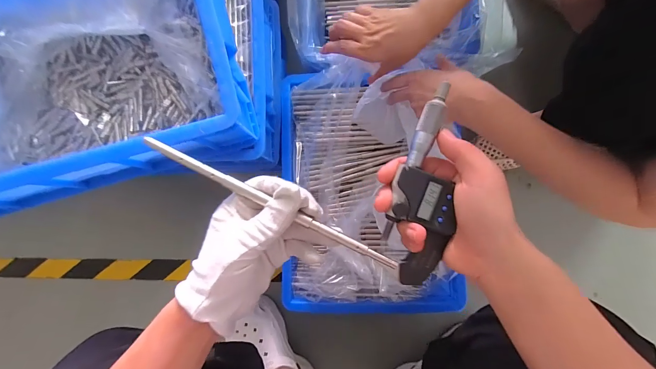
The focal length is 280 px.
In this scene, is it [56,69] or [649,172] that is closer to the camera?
[649,172]

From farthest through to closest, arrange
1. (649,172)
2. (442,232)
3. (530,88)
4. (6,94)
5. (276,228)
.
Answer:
(530,88)
(6,94)
(649,172)
(442,232)
(276,228)

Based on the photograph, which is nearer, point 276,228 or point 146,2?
point 276,228

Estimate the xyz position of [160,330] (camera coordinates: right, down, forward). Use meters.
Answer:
(-0.118, 0.103, 0.196)

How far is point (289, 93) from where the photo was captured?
0.49 meters

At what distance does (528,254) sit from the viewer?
0.19 metres

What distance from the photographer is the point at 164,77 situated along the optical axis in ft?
1.19

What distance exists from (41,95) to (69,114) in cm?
4.3

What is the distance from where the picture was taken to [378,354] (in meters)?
0.58

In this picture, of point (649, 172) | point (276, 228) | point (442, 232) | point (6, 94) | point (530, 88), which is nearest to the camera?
point (276, 228)

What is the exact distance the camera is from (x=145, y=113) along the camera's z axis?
0.36 meters

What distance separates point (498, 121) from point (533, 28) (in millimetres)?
358

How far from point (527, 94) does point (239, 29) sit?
1.808ft

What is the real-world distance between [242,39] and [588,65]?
1.405 ft

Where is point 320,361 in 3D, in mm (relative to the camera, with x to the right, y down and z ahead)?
(-16, 359, 567)

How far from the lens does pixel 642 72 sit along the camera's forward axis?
257 mm

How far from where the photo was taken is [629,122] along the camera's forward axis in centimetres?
27.1

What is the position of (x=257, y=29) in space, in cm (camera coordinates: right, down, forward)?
(-10.1, -22.0, 39.6)

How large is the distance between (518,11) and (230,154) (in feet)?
2.02

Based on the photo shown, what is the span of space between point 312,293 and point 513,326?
0.32m

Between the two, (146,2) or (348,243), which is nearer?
(348,243)

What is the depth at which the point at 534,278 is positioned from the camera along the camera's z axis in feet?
0.62

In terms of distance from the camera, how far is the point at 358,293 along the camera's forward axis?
1.492 feet
